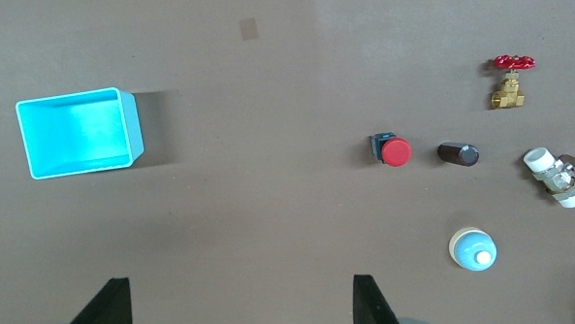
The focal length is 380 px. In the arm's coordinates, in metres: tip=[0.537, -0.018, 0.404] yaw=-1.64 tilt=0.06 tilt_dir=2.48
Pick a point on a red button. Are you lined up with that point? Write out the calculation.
Red button: at (397, 148)
Spot straight below the gripper: (269, 146)
Offset right in the image ~ 0.170 m
Offset up in the image ~ 0.005 m
Image right, in the arm's axes = (cos(yaw), sin(yaw)) = (cos(-1.64), sin(-1.64)) = (-0.069, -0.998)
Image up, in the arm's axes = (-sin(yaw), cos(yaw)) = (0.998, -0.069)
Move = offset right * image right + offset up * image up = 0.170 * (-0.069, -0.998) + 0.005 * (0.998, -0.069) = (-0.007, -0.170) m
Goal = tip + move = (0.537, -0.018) + (-0.007, -0.170) = (0.530, -0.188) m
Distance to move = sqrt((-0.007)**2 + (-0.170)**2) = 0.170 m
Lined up (within 0.02 m)? 0.170 >= 0.02, so no
